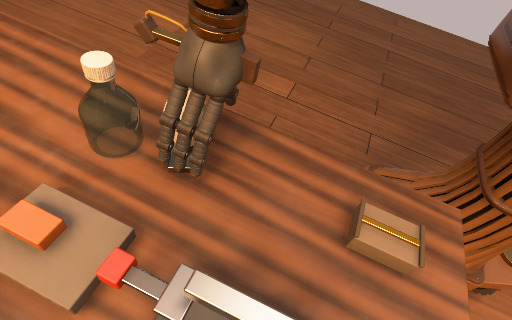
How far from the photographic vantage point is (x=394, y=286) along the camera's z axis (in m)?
0.355

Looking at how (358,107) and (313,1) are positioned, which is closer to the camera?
(358,107)

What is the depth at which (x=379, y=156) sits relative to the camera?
156.4cm

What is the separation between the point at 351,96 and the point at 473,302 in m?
1.218

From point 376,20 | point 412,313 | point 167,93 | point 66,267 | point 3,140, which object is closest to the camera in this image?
point 66,267

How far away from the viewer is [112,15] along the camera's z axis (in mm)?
1951

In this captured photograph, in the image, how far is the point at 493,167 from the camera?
2.577 ft

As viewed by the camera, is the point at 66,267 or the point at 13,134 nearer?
the point at 66,267

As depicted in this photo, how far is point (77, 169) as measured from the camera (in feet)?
1.235

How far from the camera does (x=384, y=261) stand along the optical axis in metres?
0.365

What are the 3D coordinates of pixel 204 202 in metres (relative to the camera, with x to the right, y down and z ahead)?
(-0.066, 0.055, 0.380)

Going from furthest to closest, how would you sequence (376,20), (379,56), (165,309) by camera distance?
(376,20)
(379,56)
(165,309)

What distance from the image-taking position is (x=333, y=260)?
362mm

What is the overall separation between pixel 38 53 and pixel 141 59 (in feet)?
4.295

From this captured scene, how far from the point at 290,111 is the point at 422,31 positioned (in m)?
1.965

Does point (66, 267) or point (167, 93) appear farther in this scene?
point (167, 93)

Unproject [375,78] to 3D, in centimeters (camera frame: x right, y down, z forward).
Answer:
(83.1, -56.7, 206.1)

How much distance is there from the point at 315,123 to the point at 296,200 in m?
1.285

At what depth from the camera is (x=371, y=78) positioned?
6.728 feet

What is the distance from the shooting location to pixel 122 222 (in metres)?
0.322

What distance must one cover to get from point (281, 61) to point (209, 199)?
5.766 feet

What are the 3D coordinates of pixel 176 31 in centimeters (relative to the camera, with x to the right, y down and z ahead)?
(-52.9, -85.5, 197.2)

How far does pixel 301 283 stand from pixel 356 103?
1.670 metres
